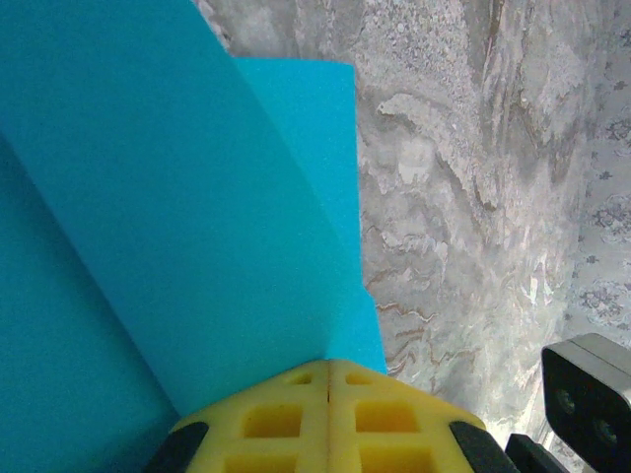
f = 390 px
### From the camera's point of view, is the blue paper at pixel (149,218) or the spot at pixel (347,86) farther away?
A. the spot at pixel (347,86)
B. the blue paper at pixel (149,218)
A

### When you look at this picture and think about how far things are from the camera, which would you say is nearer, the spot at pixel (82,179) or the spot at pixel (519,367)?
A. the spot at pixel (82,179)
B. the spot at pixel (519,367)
A

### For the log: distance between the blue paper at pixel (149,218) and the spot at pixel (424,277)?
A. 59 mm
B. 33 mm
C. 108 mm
C

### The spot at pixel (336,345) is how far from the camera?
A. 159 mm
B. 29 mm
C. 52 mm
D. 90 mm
D

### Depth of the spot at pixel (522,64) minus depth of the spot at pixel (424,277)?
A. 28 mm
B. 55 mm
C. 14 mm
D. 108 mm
B

